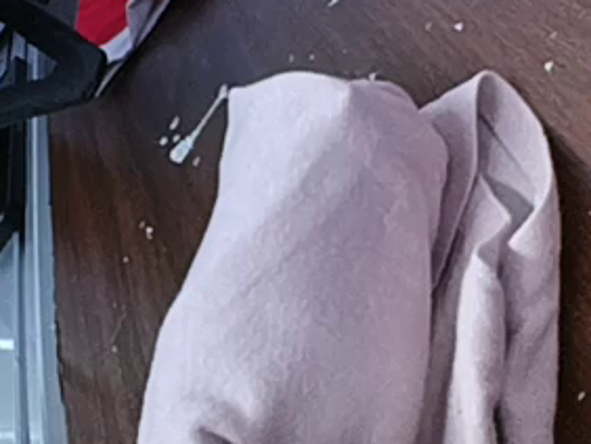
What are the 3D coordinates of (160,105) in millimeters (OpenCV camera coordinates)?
(-51, -44, 263)

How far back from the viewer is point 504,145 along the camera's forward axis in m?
0.124

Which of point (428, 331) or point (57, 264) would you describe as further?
point (57, 264)

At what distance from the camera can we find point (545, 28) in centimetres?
13.4

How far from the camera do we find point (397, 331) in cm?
9.8

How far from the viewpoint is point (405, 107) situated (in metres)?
0.116

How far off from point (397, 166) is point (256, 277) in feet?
0.092

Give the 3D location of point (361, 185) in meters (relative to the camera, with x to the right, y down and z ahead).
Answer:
(0.010, -0.005, 0.103)

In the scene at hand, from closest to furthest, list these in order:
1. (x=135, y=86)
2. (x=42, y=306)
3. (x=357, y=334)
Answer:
(x=357, y=334) < (x=42, y=306) < (x=135, y=86)

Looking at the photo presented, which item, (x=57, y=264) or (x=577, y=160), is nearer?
(x=577, y=160)

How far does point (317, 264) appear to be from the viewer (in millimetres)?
97

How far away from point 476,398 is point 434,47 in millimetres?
89

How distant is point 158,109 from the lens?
263mm

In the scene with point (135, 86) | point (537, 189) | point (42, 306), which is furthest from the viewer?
point (135, 86)

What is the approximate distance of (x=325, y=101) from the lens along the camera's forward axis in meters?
0.107

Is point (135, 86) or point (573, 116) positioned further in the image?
point (135, 86)

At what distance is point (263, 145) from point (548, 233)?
0.048m

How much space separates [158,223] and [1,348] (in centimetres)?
11.4

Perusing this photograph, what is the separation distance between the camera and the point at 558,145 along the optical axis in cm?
12.3

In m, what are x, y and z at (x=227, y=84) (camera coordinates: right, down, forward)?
(-0.022, -0.045, 0.229)

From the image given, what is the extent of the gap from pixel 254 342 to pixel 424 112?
0.067m

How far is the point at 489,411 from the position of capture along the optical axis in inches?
3.77
